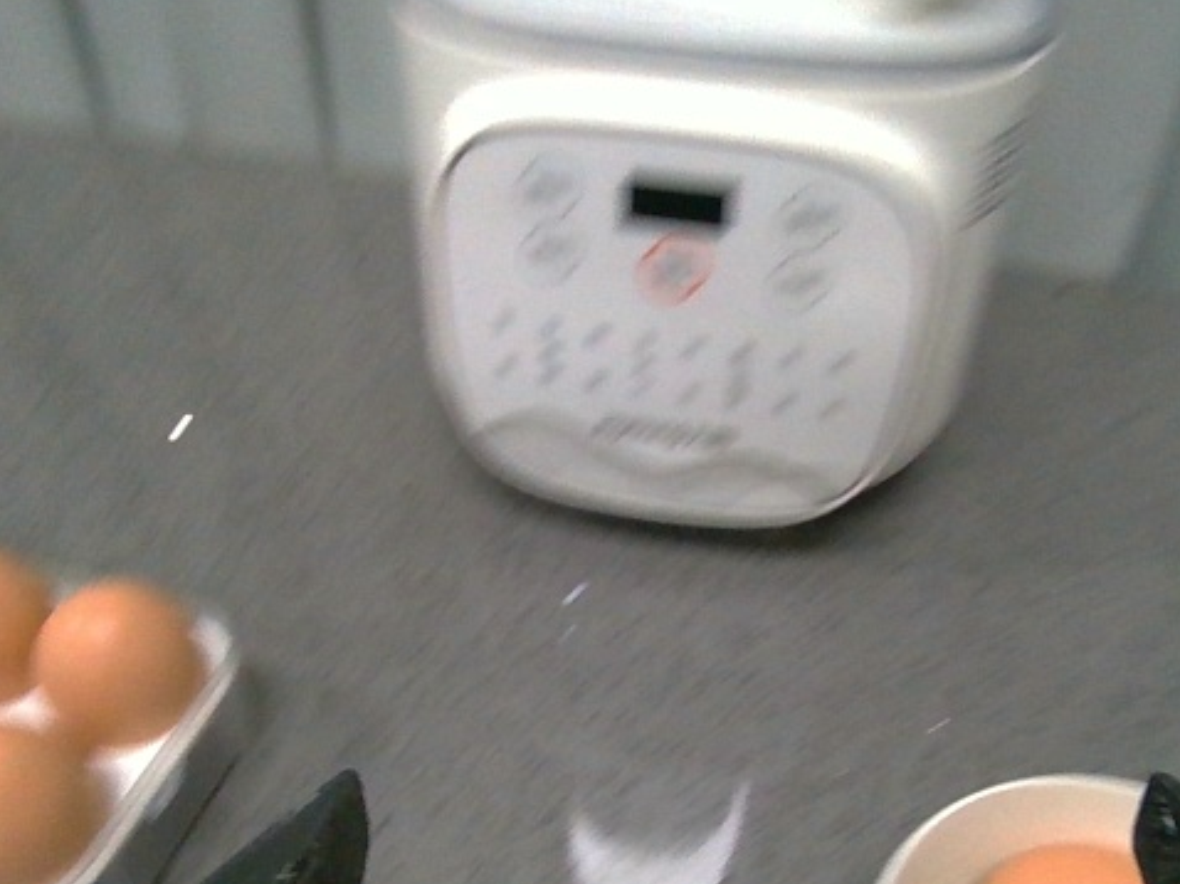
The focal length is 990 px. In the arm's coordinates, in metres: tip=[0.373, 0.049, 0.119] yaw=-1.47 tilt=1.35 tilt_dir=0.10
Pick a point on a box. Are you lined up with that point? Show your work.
Box: pixel (137, 825)
Spot straight below the gripper: below the picture
Gap right in the picture: about -0.139 m
Gap up in the picture: about 0.083 m
Picture right, in the arm's axes = (cos(yaw), sin(yaw)) = (cos(-1.47), sin(-1.47)) = (0.101, -0.995)
Picture up, in the arm's axes = (-sin(yaw), cos(yaw)) = (0.995, 0.101)
Move = gap right * picture right + gap up * picture up = -0.139 * (0.101, -0.995) + 0.083 * (0.995, 0.101) = (0.069, 0.147) m
Goal = tip + move = (0.373, 0.049) + (0.069, 0.147) = (0.442, 0.196) m
Distance to move = sqrt(0.069^2 + 0.147^2) = 0.162 m
Lined up (within 0.02 m)? 0.162 >= 0.02, so no
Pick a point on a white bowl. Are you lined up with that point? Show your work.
White bowl: pixel (912, 875)
Spot straight below the gripper: below the picture
Gap right in the picture: about 0.055 m
Gap up in the picture: about 0.064 m
Picture right, in the arm's axes = (cos(yaw), sin(yaw)) = (cos(-1.47), sin(-1.47)) = (0.101, -0.995)
Picture up, in the arm's axes = (-sin(yaw), cos(yaw)) = (0.995, 0.101)
Move = gap right * picture right + gap up * picture up = 0.055 * (0.101, -0.995) + 0.064 * (0.995, 0.101) = (0.069, -0.048) m
Goal = tip + move = (0.373, 0.049) + (0.069, -0.048) = (0.442, 0.001) m
Distance to move = sqrt(0.069^2 + (-0.048)^2) = 0.084 m
Lined up (within 0.02 m)? 0.084 >= 0.02, so no
